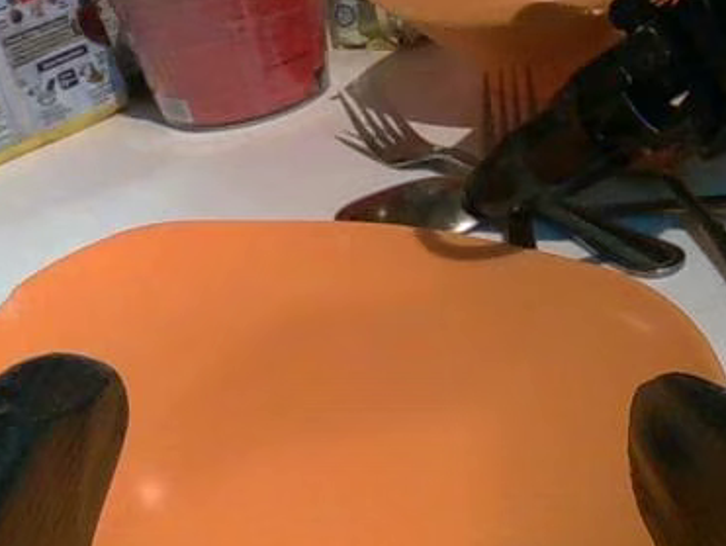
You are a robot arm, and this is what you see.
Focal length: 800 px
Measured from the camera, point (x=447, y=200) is 30.6 centimetres away.
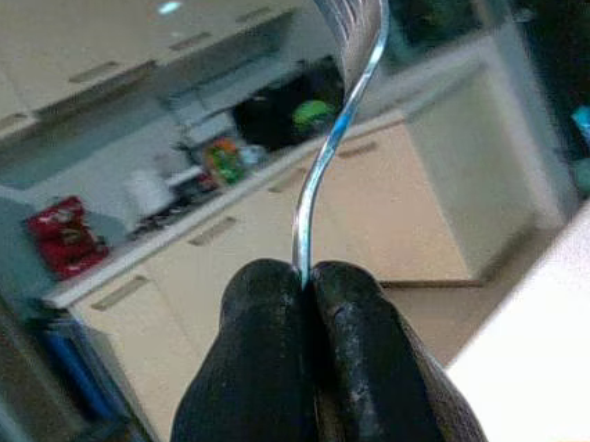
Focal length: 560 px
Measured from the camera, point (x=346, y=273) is 9.0 centimetres away.
